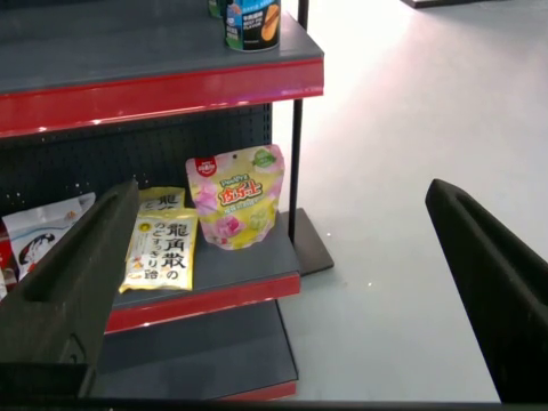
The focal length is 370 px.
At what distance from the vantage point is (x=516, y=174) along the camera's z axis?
1909 mm

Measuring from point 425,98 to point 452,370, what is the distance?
163.9cm

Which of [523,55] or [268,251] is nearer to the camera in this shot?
[268,251]

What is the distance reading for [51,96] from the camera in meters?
0.368

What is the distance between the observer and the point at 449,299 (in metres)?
1.401

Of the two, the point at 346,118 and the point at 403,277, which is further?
the point at 346,118

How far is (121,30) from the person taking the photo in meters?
0.489

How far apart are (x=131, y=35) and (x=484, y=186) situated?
1.801 metres

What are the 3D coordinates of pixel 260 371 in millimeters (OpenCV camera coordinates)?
(-35, 445, 1014)

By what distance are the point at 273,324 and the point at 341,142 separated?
1194 millimetres

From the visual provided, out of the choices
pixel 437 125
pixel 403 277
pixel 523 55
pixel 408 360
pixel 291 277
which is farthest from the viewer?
pixel 523 55

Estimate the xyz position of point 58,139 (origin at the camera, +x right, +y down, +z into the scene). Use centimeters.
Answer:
(-43.7, -13.3, 74.5)

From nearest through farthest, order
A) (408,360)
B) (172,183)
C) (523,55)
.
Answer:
(172,183) → (408,360) → (523,55)

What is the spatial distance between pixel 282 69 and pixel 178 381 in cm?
87.1

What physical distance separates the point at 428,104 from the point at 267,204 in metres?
1.900

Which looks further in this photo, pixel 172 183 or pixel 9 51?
pixel 172 183

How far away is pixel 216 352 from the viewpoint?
103.8 cm

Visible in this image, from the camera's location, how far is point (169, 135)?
2.619 feet

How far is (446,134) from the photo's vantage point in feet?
6.921

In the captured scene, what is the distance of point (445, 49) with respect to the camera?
9.101 ft

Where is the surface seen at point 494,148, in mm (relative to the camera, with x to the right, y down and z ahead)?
(1145, -294, 2031)

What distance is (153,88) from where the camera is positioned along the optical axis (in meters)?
0.390

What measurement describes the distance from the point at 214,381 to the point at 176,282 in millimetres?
438
